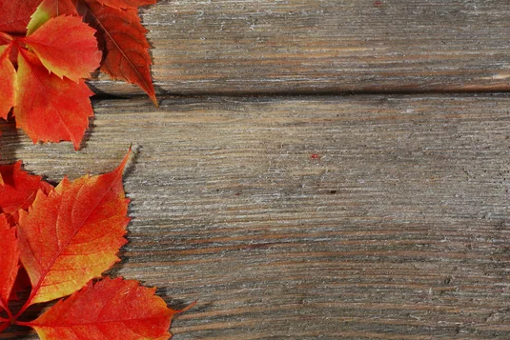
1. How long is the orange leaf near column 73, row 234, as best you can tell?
Around 3.5in
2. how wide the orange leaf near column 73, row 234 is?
Around 1.9in
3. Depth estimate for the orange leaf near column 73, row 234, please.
Around 16.1in
